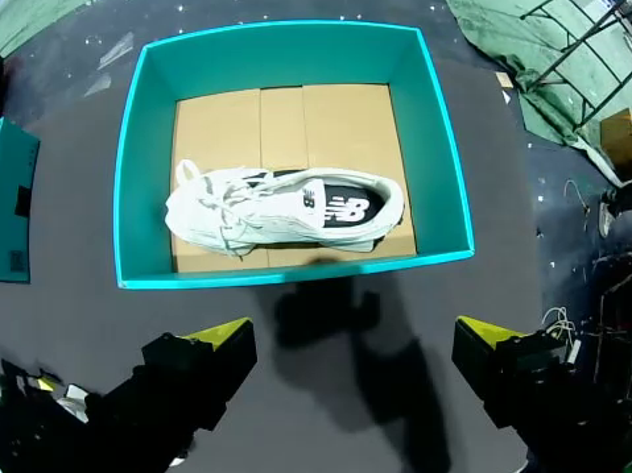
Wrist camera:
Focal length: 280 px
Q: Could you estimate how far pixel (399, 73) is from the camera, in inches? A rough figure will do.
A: 14in
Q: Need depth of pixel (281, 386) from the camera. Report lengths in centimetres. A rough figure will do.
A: 36cm
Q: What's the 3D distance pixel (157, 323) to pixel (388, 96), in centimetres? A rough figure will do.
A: 51cm
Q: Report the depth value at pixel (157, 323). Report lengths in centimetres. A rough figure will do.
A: 36cm
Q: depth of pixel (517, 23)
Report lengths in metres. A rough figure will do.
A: 1.43m
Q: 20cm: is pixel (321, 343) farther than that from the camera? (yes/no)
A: Yes
